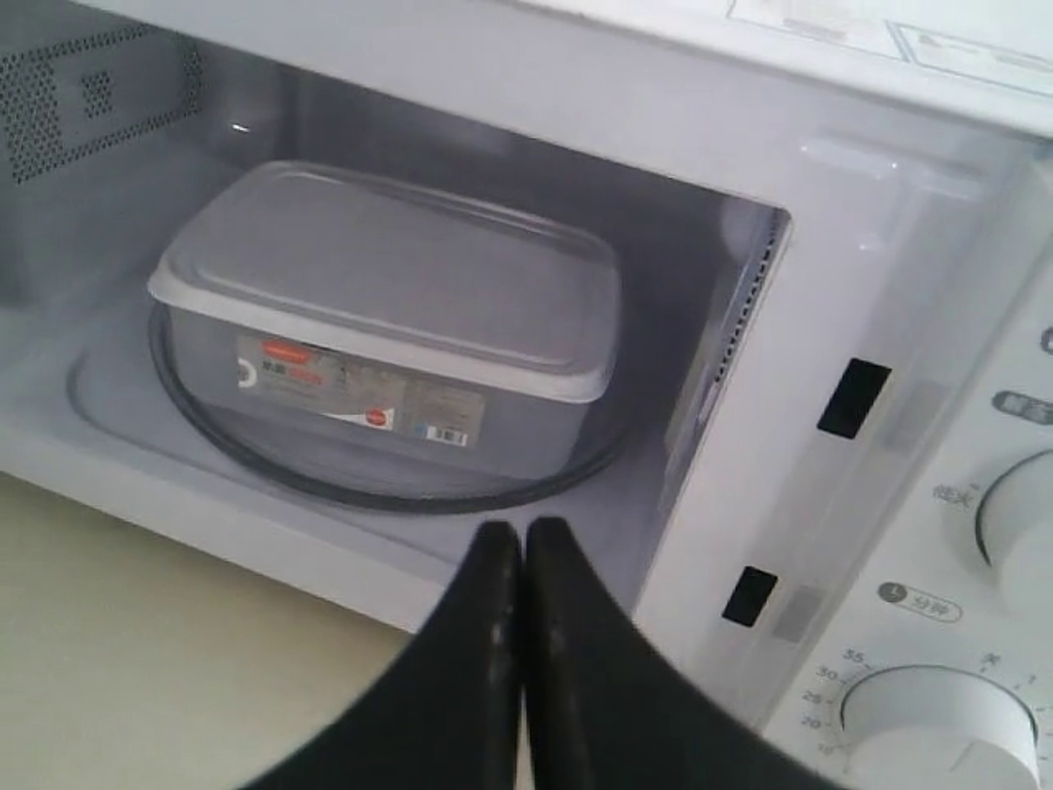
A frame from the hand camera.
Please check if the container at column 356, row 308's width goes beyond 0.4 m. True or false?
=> False
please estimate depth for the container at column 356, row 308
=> Approx. 329 mm
